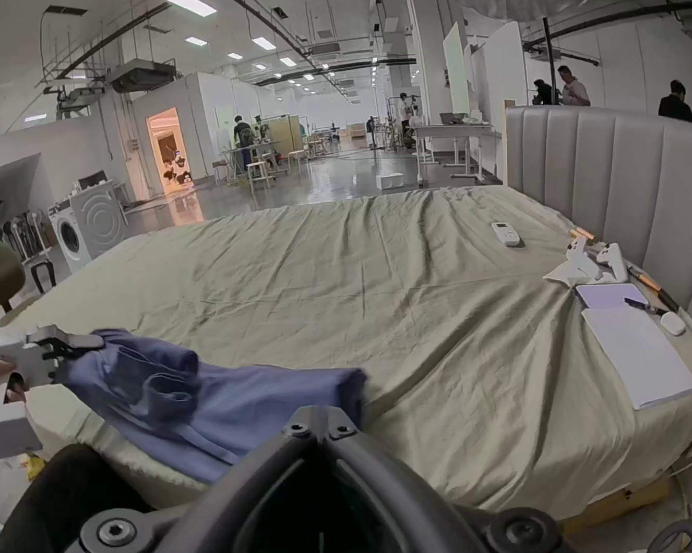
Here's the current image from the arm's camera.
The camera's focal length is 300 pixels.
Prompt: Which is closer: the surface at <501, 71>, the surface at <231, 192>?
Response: The surface at <501, 71> is nearer the lens.

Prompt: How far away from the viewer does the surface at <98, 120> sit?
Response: Approximately 5.11 m.

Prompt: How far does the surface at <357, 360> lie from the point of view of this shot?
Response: Depth: 0.40 m.

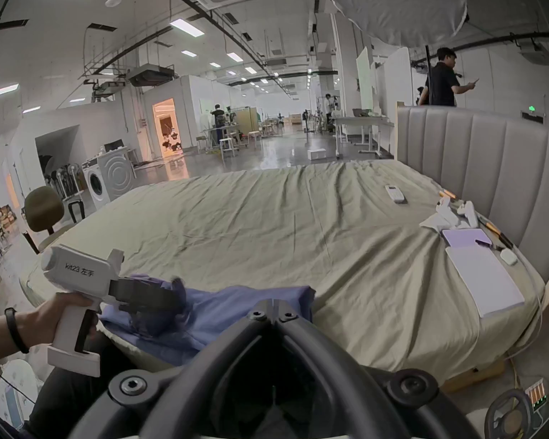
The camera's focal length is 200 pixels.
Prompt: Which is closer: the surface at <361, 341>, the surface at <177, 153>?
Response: The surface at <361, 341> is nearer the lens.

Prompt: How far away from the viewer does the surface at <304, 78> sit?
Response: Approximately 6.26 m.

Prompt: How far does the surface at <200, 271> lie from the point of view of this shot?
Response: Depth: 0.45 m.

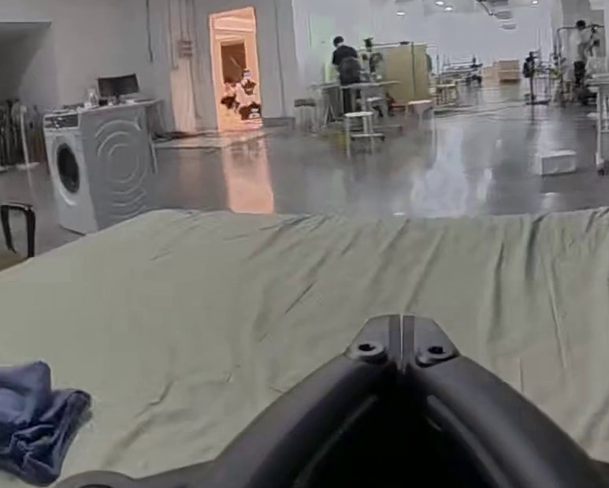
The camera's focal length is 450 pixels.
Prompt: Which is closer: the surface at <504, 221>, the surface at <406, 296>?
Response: The surface at <406, 296> is nearer the lens.

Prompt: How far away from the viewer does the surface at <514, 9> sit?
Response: Approximately 6.04 m.

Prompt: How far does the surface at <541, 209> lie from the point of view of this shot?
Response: Depth: 2.44 m.

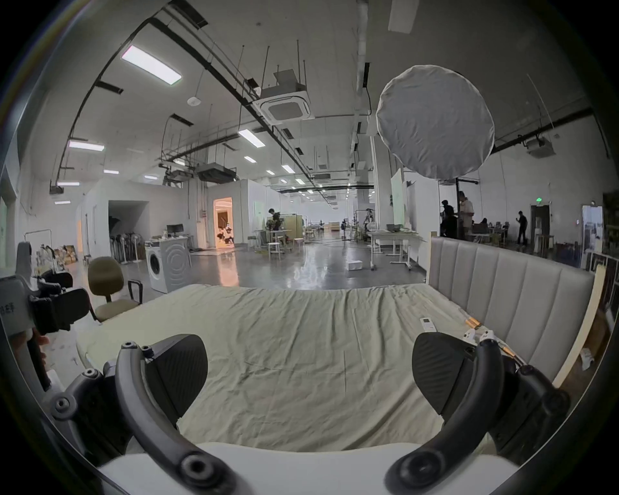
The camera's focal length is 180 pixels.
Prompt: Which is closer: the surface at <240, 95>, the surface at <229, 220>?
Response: The surface at <240, 95> is nearer the lens.

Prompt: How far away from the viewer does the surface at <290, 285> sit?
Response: Approximately 2.91 m.

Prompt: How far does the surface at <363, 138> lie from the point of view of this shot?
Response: Depth: 6.37 m.

